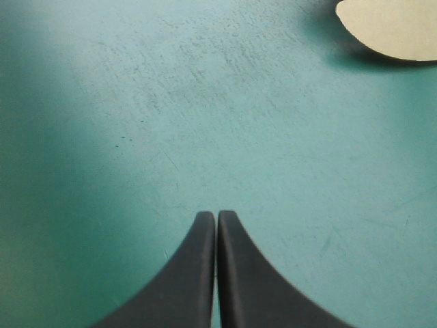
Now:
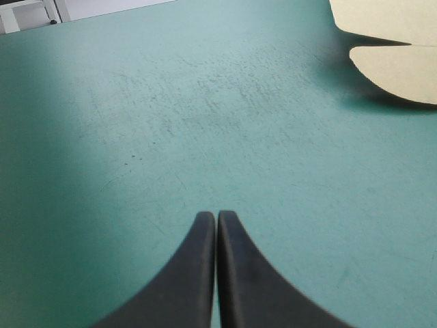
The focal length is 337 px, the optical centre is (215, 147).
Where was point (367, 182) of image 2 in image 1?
[349, 150]
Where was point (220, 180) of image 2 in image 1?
[209, 158]
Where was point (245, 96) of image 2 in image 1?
[230, 61]
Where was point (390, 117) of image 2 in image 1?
[375, 77]
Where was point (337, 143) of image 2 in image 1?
[322, 110]
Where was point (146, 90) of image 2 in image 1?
[128, 60]
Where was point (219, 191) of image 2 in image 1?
[209, 170]
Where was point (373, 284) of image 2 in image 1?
[351, 251]
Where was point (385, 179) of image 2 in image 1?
[367, 146]
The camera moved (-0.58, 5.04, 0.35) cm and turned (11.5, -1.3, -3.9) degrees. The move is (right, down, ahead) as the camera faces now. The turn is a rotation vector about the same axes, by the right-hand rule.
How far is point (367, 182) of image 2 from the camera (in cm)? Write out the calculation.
Same point in image 1: (349, 150)
Lens distortion: small
Corrected for the turn = (349, 150) rotated by (-11.5, 1.3, 3.9) degrees = (359, 229)
Disparity in y = 229 - 182 = 47 px
Pixels from centre = 229 - 147 = 82 px
Depth = (focal length * move down - pixels from centre * move ahead) / disparity = (337 * 5.04 - 82 * 0.35) / 47 = (1698.48 - 28.7) / 47 = 1669.78 / 47 = 35.5 cm
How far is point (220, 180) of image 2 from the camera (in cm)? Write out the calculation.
Same point in image 1: (209, 158)
Lens distortion: small
Corrected for the turn = (209, 158) rotated by (-11.5, 1.3, 3.9) degrees = (214, 227)
Disparity in y = 227 - 180 = 47 px
Pixels from centre = 227 - 147 = 80 px
Depth = (focal length * move down - pixels from centre * move ahead) / disparity = (337 * 5.04 - 80 * 0.35) / 47 = (1698.48 - 28) / 47 = 1670.48 / 47 = 35.5 cm
